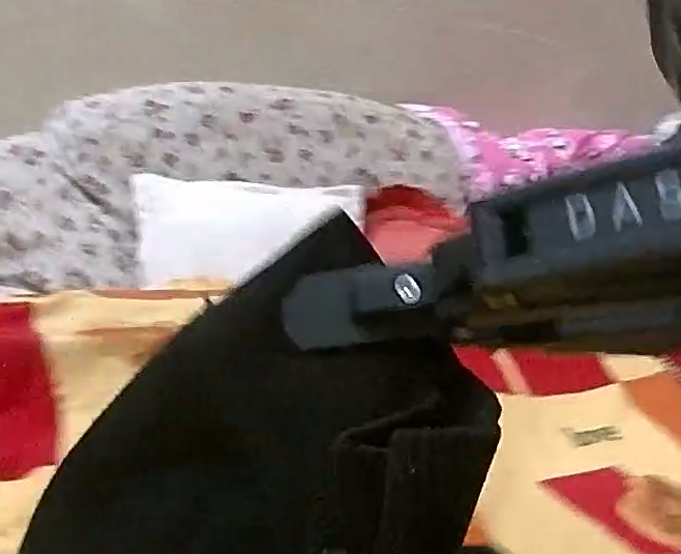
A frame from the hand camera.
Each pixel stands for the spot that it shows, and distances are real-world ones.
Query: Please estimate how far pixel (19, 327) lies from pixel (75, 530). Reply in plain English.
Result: Measured point to point, pixel (19, 327) and pixel (75, 530) are 40.2cm apart.
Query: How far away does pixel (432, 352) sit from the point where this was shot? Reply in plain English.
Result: Measured from the camera, pixel (432, 352) is 16.1cm away.
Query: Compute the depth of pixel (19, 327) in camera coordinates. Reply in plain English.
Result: Pixel (19, 327) has a depth from the camera of 50.8cm.
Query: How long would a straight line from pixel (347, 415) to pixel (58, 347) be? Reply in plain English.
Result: Going straight from pixel (347, 415) to pixel (58, 347) covers 37.7cm.
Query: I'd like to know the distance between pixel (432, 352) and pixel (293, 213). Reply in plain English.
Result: distance from pixel (432, 352) to pixel (293, 213) is roughly 97.5cm
